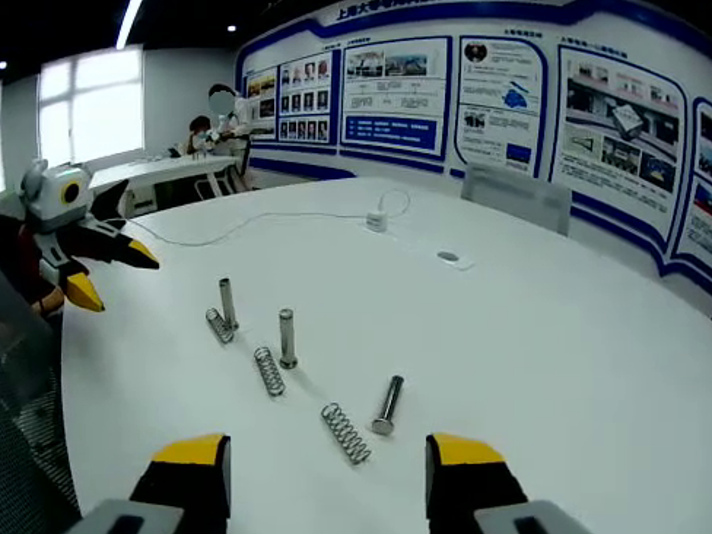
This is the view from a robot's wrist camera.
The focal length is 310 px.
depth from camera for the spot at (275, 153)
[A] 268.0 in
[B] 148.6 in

B

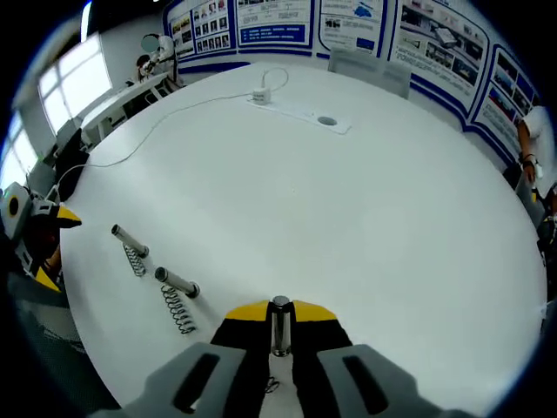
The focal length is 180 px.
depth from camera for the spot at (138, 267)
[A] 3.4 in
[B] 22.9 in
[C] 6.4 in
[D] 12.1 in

C

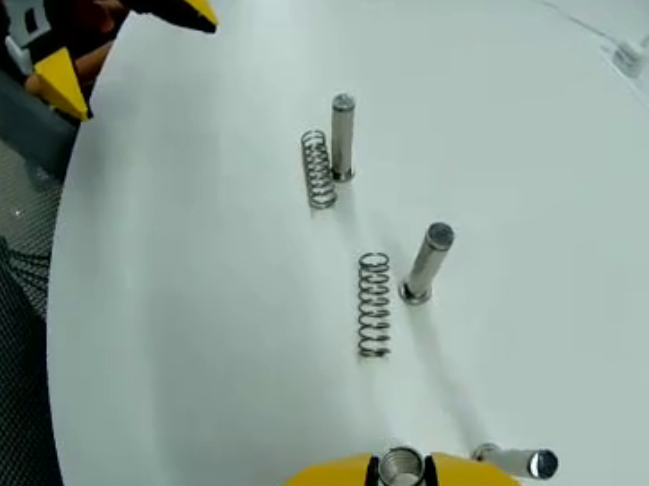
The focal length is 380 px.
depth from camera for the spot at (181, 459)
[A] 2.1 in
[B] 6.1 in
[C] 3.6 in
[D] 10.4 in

B

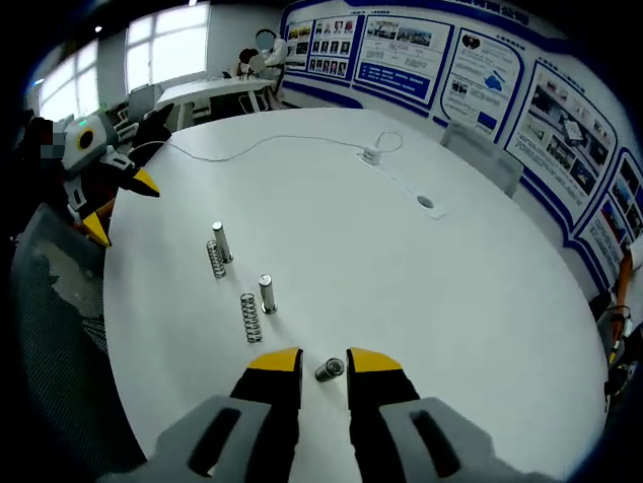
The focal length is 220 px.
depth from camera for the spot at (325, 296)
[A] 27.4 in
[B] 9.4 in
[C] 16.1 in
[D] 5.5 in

B

